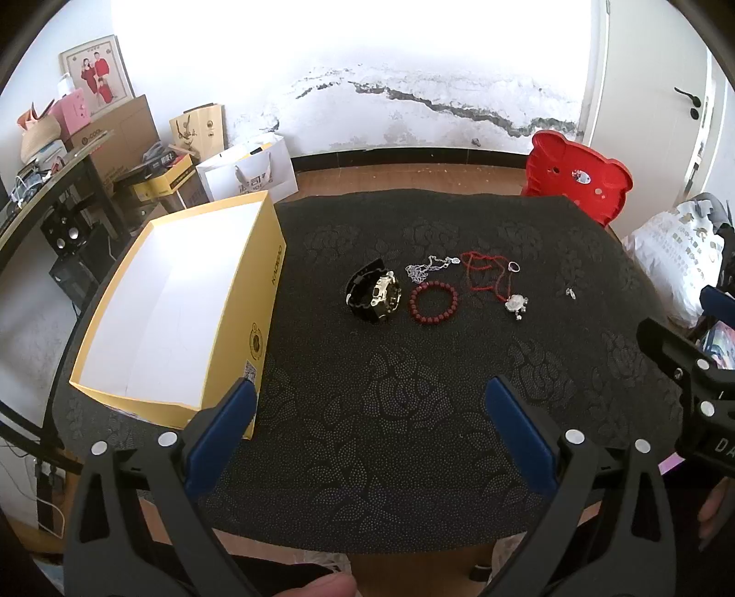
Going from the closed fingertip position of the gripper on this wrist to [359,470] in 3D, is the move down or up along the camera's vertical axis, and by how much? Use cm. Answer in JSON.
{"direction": "down", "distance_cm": 13.1}

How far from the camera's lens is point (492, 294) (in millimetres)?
359

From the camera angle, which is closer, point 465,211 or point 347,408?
point 347,408

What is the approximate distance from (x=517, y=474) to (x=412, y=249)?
1.107 feet

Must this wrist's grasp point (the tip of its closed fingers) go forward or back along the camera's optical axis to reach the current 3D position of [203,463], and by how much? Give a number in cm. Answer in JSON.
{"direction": "back", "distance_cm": 6.7}

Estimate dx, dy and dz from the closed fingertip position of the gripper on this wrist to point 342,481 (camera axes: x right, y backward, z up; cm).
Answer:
(-2.5, -9.9, -14.1)

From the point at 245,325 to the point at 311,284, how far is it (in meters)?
0.137

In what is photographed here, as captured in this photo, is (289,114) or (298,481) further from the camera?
(289,114)

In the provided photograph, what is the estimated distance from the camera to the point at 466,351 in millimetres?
310

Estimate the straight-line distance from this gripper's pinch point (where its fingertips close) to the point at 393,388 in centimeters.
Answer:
17.2

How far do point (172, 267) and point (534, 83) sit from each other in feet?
6.277

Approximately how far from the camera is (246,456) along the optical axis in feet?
0.801

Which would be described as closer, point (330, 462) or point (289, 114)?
point (330, 462)

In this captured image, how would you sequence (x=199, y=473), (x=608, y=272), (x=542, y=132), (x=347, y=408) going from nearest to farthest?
(x=199, y=473)
(x=347, y=408)
(x=608, y=272)
(x=542, y=132)

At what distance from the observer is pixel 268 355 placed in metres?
0.323

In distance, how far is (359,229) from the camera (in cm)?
45.8

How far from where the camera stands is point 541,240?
1.396ft

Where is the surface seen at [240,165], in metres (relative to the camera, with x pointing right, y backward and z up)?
(-0.578, -1.075, 0.600)

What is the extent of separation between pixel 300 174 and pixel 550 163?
1385 mm

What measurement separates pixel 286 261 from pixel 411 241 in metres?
0.198

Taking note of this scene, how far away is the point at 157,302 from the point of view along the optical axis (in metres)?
0.386

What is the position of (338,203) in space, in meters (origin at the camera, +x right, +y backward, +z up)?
(-0.057, -0.519, 0.184)

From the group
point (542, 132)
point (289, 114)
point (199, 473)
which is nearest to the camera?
point (199, 473)

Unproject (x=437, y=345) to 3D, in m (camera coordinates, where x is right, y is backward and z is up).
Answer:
(0.080, -0.319, -0.054)

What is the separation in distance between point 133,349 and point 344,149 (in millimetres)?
1542

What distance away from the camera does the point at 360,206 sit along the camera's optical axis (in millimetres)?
505

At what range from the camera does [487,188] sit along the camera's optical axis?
1370mm
